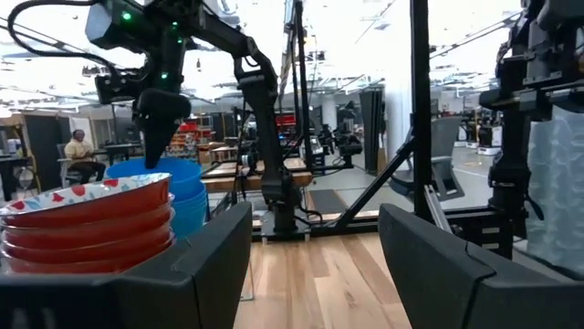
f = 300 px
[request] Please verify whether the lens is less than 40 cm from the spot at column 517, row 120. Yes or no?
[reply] No
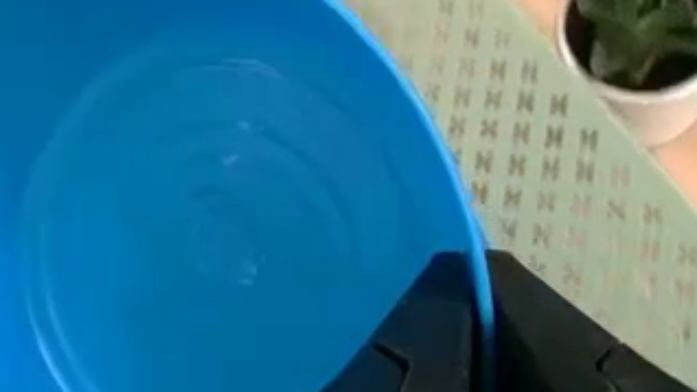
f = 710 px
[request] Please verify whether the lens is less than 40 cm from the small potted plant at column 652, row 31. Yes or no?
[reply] Yes
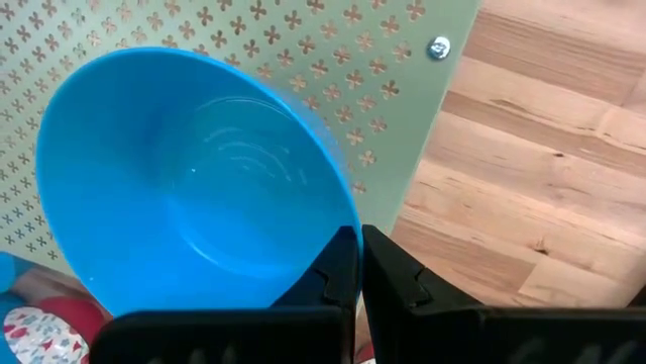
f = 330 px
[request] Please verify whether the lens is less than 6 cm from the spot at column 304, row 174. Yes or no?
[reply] No
